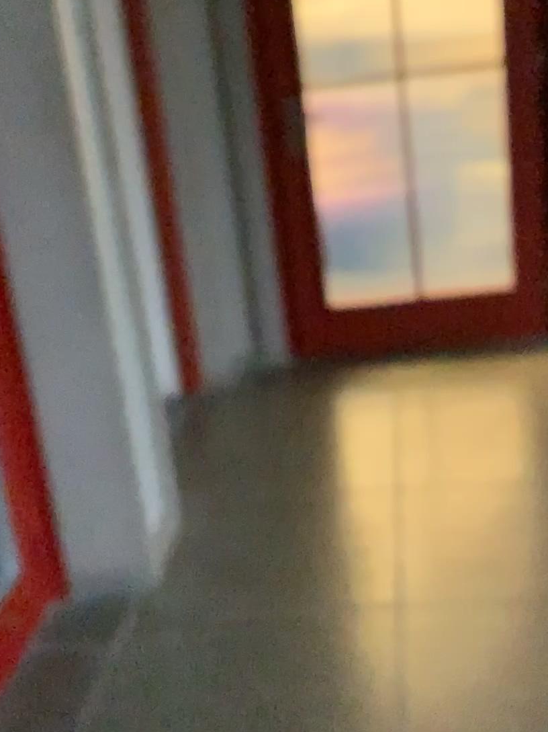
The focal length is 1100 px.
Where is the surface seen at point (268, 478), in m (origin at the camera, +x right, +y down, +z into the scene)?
(-0.02, 0.36, 3.50)

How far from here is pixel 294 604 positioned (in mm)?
2764

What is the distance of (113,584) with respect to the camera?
2917mm

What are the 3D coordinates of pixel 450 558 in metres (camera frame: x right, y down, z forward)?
(0.46, 0.50, 2.89)

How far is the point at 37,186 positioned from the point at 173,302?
5.64ft

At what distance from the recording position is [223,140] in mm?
4380

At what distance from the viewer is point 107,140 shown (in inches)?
109

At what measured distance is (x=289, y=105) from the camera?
14.3ft

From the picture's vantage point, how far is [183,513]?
3311 mm

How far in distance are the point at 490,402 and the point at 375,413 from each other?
0.41m

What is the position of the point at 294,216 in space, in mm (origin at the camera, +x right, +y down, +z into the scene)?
(82, -609, 4483)

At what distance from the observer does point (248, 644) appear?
103 inches

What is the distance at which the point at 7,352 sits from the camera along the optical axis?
2695 millimetres

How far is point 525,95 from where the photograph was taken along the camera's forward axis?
4.23 m
